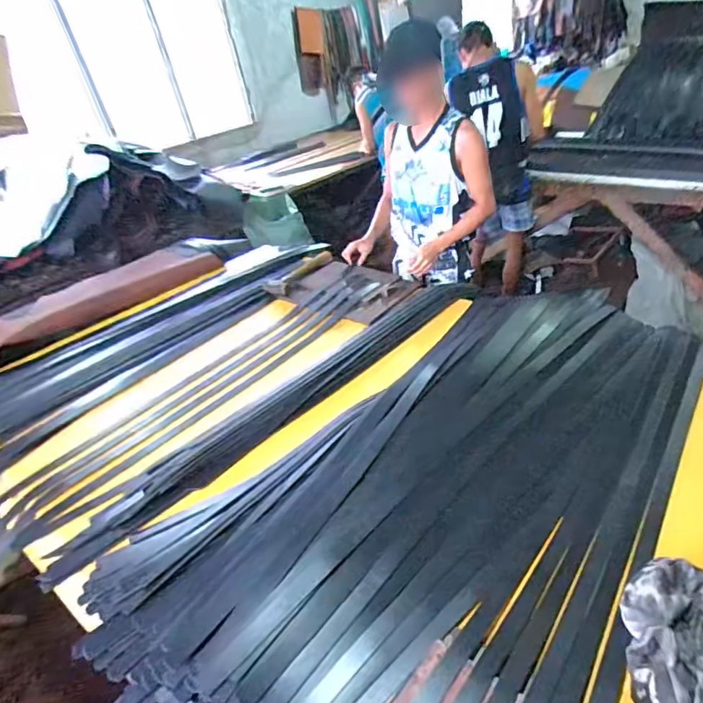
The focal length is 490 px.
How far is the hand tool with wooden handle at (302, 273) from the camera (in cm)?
175.0
